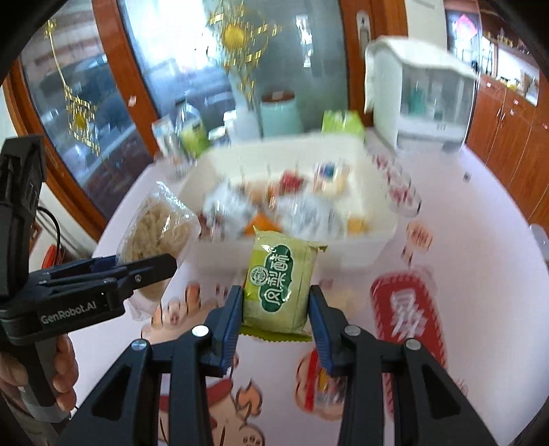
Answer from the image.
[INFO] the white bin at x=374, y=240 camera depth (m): 0.214
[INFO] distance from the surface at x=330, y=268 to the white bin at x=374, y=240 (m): 0.084
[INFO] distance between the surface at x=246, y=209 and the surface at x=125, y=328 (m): 0.303
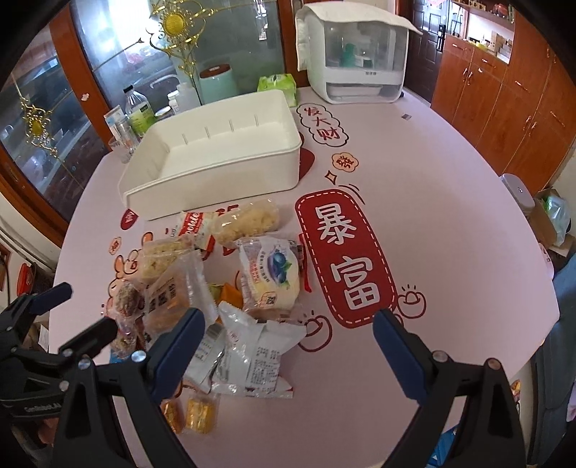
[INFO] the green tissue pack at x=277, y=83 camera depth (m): 0.448
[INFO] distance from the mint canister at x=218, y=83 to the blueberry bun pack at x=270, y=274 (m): 0.539
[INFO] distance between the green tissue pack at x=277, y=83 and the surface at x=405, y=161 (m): 0.369
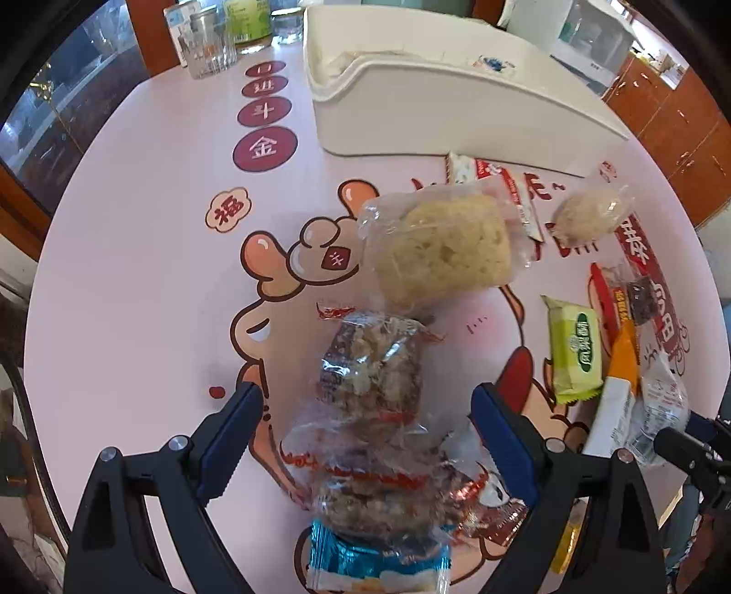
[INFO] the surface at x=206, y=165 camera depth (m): 0.186
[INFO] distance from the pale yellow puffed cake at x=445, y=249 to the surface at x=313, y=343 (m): 0.084
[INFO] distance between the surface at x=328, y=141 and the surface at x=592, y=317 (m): 0.222
